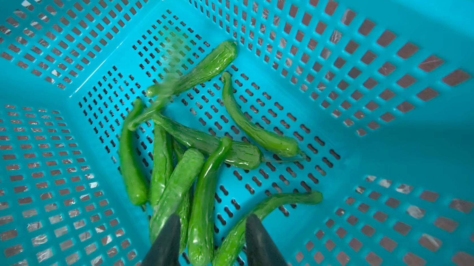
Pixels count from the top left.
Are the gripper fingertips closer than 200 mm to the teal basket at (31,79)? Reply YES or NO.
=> NO.
